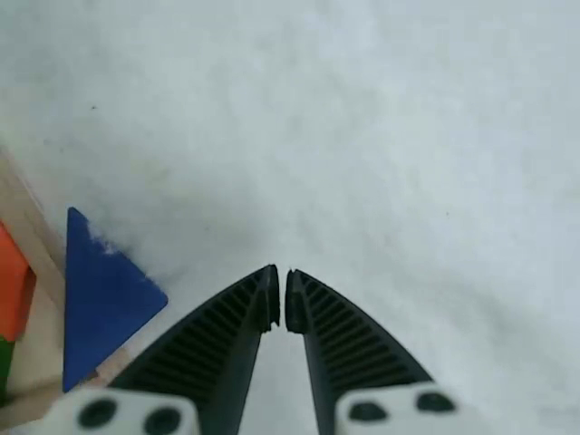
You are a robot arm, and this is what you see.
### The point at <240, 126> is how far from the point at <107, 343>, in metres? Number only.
0.110

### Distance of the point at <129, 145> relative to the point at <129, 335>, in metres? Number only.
0.082

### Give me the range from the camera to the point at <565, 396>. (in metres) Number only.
0.178

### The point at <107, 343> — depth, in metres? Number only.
0.179

